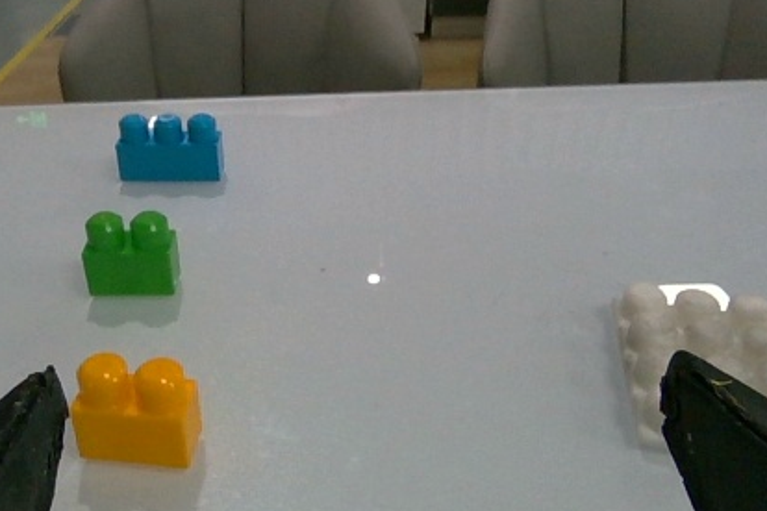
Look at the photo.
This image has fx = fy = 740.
Operator: Distance and direction, both horizontal and vertical, from the gripper's aim to the block at (134,417)?
a: 8.4 cm to the right / 22.6 cm down b: 8.4 cm to the left / 22.6 cm up c: 8.4 cm to the left / 22.6 cm down d: 8.4 cm to the right / 22.6 cm up
Robot: c
Operator: The block at (134,417): still ahead of the fingertips after they advance 44 cm in the direction they face?
a: Yes b: No
Robot: b
